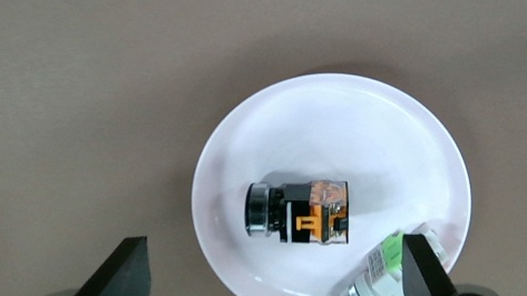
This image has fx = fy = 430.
A grasp on the component at <306, 213> requires a jaw opening of about 4 centimetres.
The span of the component at <306, 213> along its longest direction is 6 centimetres.
From the lens, the component at <306, 213> is about 27 centimetres away.
